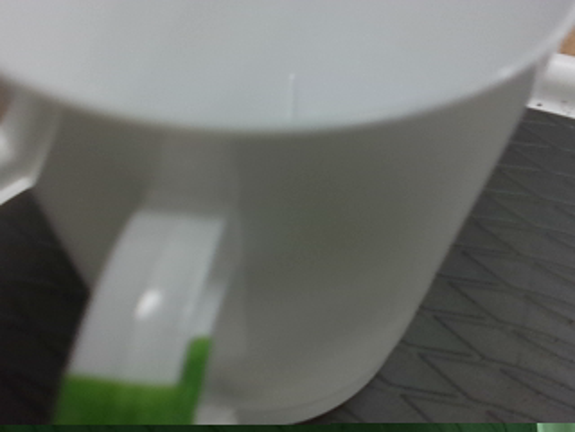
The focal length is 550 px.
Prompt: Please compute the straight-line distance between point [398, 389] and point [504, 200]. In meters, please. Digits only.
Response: 0.060

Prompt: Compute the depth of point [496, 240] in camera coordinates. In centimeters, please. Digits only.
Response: 13.4

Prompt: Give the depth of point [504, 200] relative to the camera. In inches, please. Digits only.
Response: 5.6

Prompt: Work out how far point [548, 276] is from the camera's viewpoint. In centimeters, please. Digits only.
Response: 12.8

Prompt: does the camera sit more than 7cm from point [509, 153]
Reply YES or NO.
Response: YES

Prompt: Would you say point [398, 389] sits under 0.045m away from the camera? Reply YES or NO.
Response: NO

